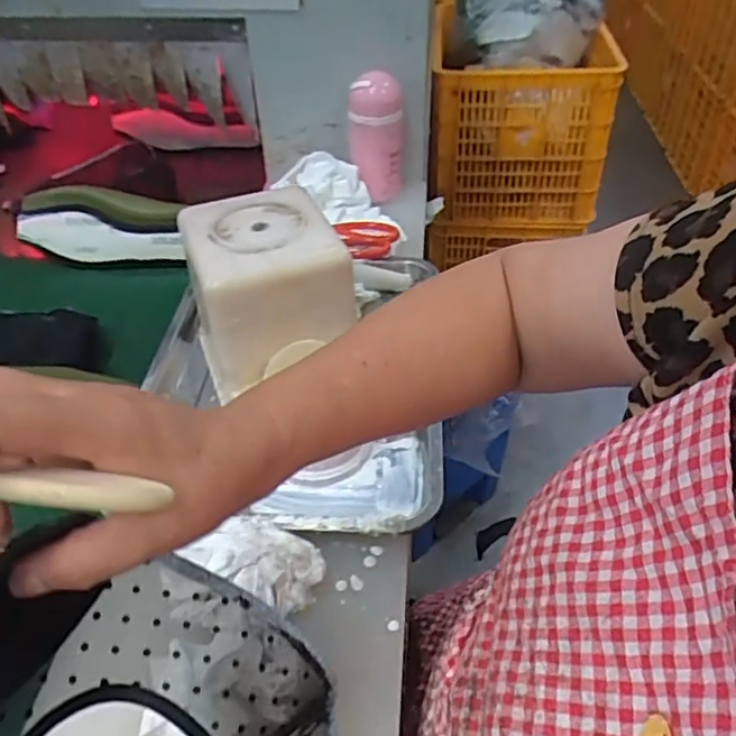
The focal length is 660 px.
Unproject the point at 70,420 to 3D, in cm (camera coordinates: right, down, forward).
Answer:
(-10.4, 1.8, 23.2)

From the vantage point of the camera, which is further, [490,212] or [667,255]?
[490,212]

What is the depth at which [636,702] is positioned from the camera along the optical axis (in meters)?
0.254

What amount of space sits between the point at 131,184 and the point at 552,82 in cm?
93.5

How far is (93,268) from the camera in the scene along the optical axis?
37.22 inches

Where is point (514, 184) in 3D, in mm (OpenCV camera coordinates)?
(360, -451, 1634)

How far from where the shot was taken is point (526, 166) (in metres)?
1.610

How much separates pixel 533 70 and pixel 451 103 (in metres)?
0.198

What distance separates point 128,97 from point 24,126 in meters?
0.401

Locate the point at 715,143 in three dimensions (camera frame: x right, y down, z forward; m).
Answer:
(1.286, -0.833, 2.462)

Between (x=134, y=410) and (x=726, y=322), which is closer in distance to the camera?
(x=134, y=410)

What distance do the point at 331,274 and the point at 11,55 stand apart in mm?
755

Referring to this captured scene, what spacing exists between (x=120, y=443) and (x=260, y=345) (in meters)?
0.336

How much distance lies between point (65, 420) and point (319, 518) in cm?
32.8

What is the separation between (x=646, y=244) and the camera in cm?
32.8

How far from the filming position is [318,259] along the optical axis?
557 millimetres

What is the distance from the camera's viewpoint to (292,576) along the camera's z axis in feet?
1.574

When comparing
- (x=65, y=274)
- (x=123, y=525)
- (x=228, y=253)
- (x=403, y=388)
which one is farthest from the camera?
(x=65, y=274)

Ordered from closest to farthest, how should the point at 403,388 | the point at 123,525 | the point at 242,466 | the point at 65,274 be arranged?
the point at 123,525 < the point at 242,466 < the point at 403,388 < the point at 65,274

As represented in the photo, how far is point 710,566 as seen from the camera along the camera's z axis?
0.773 feet

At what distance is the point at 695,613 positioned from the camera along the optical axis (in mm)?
243

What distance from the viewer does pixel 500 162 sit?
1.595 meters

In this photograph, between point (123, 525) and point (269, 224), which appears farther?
point (269, 224)
